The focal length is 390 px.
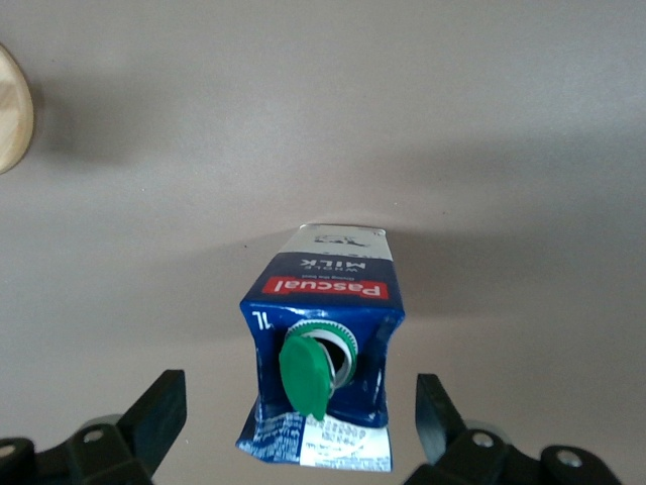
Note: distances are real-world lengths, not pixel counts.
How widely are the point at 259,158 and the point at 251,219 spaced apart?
0.180 feet

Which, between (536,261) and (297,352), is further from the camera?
(536,261)

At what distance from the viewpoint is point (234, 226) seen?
354mm

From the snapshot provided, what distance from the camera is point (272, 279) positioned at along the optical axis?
0.194 metres

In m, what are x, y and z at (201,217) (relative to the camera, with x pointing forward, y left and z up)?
(0.355, 0.113, 0.026)

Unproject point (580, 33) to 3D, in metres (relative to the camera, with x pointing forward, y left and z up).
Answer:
(0.297, -0.195, 0.163)

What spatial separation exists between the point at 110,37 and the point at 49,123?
0.312 feet

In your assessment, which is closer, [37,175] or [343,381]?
[343,381]

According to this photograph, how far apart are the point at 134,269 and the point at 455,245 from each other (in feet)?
0.981

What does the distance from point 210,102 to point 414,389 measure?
323mm

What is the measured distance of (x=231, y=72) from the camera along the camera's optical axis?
323 mm

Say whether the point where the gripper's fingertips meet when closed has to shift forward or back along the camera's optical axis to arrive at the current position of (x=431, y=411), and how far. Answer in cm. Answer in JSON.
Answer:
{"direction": "back", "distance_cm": 3.8}

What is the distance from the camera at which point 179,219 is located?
0.357m

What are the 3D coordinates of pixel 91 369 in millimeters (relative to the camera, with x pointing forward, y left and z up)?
(403, 244, -127)

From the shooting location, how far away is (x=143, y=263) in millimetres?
370

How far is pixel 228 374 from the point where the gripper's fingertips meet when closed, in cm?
25.2

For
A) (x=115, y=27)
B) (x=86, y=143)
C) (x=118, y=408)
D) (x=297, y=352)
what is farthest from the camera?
(x=118, y=408)

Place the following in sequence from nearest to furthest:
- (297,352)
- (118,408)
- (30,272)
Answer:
(297,352) < (30,272) < (118,408)

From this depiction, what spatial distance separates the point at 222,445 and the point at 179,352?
0.114 m

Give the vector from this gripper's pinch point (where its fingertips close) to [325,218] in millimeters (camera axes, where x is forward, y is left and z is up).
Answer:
(182, -10, 87)

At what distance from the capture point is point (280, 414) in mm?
165

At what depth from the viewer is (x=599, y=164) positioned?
317 mm

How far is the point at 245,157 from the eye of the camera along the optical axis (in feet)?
1.112

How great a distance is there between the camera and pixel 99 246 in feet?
1.213

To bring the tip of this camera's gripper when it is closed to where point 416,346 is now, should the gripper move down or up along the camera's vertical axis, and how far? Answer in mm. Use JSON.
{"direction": "down", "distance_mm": 31}

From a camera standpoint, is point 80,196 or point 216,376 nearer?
point 80,196

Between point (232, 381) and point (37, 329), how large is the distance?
0.680ft
